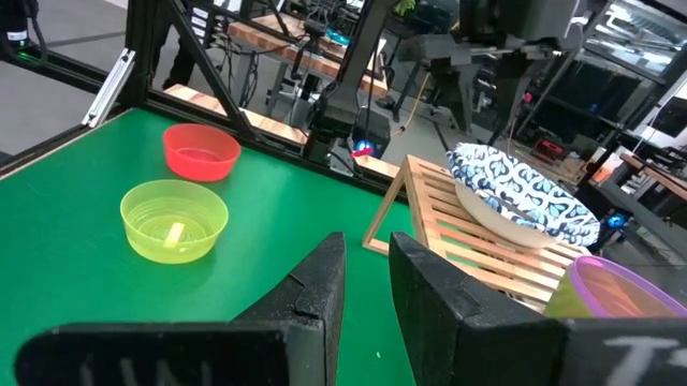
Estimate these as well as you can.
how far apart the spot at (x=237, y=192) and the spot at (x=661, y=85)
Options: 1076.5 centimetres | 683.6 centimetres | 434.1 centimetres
434.1 centimetres
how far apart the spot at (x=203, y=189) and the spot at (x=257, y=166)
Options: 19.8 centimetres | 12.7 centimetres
19.8 centimetres
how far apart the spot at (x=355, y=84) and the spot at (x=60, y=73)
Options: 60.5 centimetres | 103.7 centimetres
60.5 centimetres
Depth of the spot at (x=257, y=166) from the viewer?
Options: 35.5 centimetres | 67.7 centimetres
67.7 centimetres
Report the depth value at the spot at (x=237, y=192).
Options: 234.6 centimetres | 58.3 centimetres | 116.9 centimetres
58.3 centimetres
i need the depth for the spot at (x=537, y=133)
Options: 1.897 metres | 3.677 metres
3.677 metres
